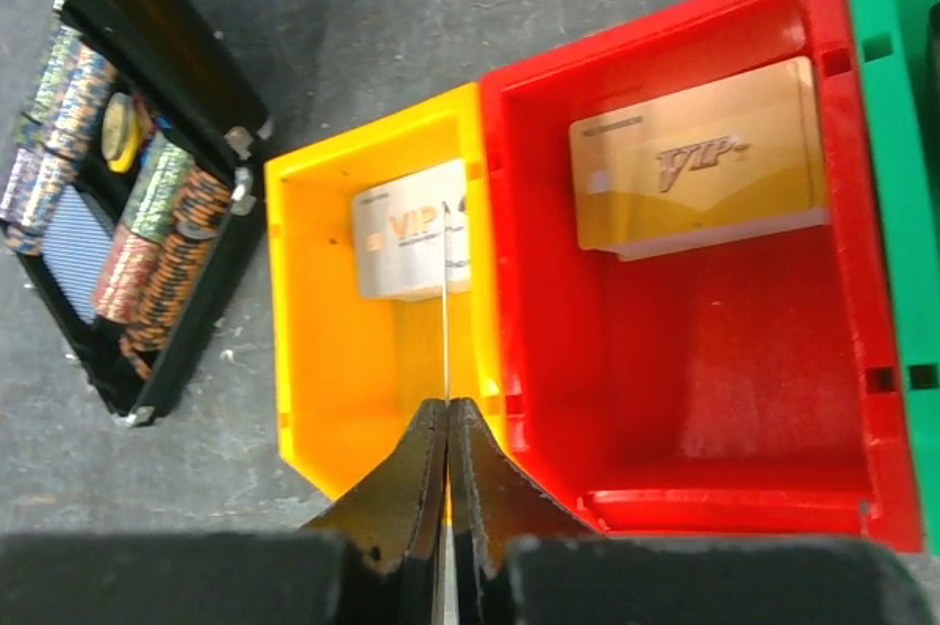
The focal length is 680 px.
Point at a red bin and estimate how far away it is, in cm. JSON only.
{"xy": [704, 400], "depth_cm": 27.7}
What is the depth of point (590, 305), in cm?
28.8
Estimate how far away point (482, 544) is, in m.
0.071
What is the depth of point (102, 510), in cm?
54.5
